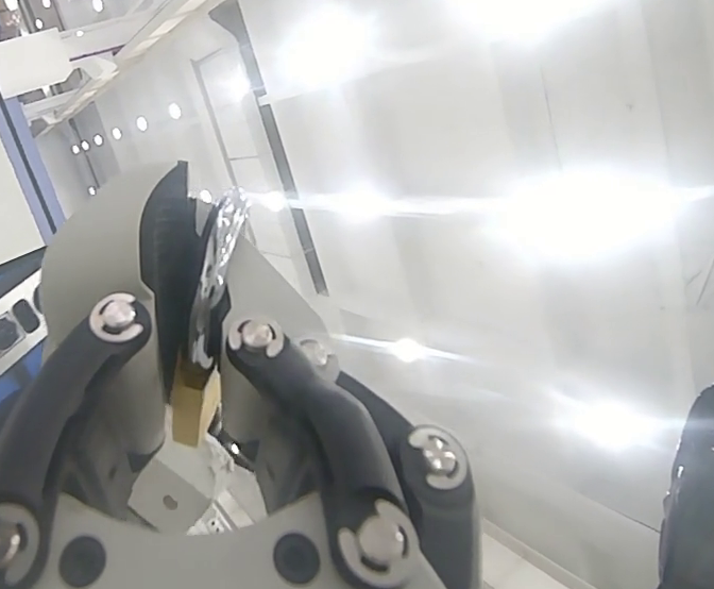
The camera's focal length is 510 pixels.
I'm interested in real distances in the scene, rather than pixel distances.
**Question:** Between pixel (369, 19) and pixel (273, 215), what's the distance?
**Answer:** 2.69m

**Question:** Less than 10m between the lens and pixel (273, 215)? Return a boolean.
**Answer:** true

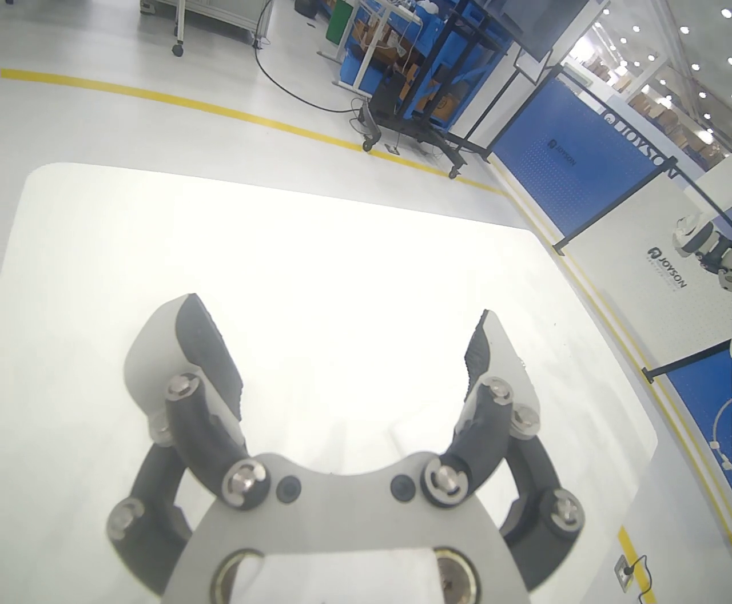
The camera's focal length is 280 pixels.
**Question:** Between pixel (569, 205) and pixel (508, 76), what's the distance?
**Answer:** 1.41m

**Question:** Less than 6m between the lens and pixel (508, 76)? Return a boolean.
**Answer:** true

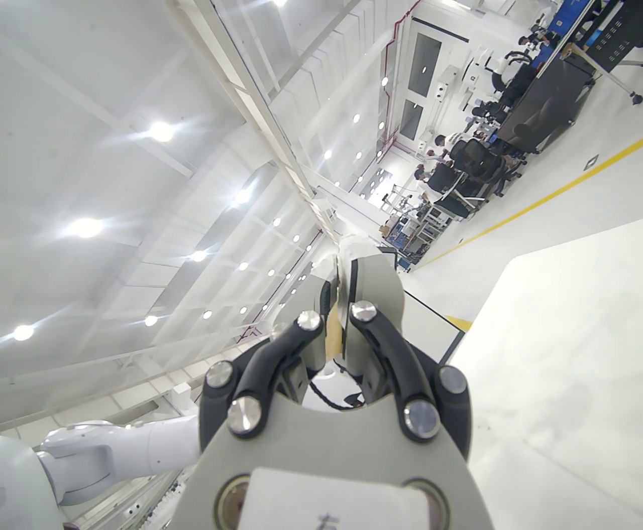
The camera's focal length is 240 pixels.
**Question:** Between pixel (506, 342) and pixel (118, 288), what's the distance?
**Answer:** 4.25m

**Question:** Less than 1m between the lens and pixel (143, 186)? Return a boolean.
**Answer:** false

